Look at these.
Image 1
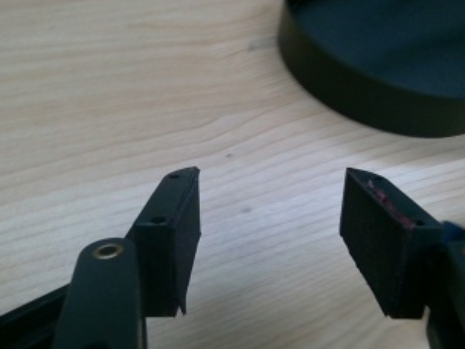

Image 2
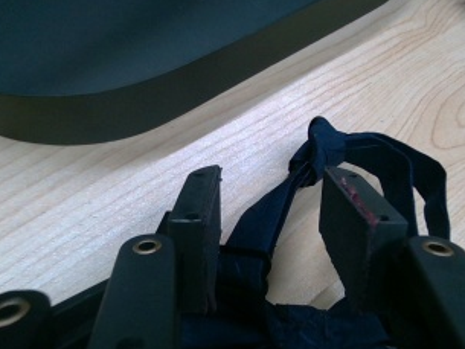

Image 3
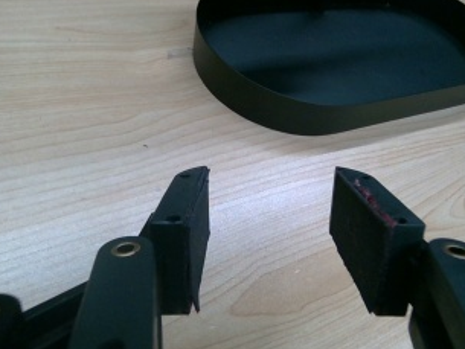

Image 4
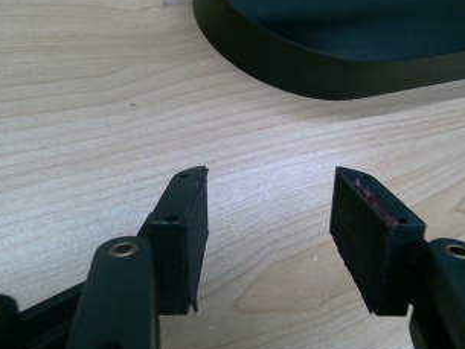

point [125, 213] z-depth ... 0.133 metres
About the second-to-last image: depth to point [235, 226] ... 0.179 metres
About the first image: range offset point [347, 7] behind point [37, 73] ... 0.047 metres
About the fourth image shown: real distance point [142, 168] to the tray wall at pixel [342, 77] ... 0.114 metres
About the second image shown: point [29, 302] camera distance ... 0.057 metres
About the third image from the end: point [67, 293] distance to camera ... 0.111 metres
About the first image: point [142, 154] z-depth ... 0.163 metres
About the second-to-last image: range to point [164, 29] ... 0.263 metres
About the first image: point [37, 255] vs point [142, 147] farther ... Point [142, 147]
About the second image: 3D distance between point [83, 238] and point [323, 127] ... 0.098 metres
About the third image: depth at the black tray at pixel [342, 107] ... 0.207 metres
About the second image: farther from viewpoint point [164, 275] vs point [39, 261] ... Point [39, 261]
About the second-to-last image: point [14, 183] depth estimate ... 0.169 metres
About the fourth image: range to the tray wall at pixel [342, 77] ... 0.176 metres
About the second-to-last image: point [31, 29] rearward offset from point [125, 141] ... 0.037 metres
